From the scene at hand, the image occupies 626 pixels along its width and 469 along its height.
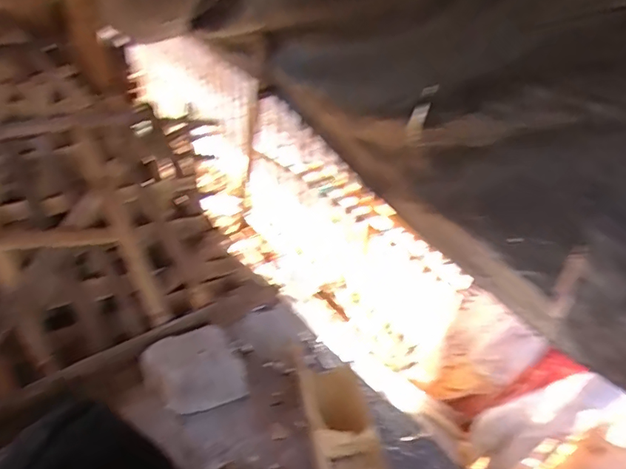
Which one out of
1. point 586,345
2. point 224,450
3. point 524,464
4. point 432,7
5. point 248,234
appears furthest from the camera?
point 248,234

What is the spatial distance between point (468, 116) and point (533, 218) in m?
0.254

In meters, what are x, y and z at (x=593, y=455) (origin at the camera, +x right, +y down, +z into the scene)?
(0.629, 0.496, 1.094)

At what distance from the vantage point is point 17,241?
77.0 centimetres

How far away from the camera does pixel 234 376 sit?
78.7cm

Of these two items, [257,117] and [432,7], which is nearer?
[432,7]

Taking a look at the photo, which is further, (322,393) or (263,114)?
(263,114)

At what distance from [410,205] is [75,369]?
2.973 feet

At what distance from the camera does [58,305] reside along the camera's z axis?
82.7 centimetres

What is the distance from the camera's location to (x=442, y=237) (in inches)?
51.54

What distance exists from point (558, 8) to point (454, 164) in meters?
0.403

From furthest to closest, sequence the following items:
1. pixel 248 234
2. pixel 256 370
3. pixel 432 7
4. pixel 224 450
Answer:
pixel 248 234, pixel 432 7, pixel 256 370, pixel 224 450

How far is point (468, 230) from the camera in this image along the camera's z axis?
47.52 inches

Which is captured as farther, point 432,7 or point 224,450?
point 432,7

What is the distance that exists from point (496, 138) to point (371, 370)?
78.2 centimetres

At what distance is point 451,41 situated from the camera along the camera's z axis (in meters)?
1.128

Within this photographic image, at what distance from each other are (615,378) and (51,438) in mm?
997

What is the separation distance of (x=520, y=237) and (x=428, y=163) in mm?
330

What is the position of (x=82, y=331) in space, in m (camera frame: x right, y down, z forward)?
(-0.379, 0.160, 0.802)

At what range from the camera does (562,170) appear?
0.905 m

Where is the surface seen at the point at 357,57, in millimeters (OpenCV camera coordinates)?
(132, -521, 1432)

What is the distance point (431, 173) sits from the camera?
1258 millimetres

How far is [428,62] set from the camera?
1.240m
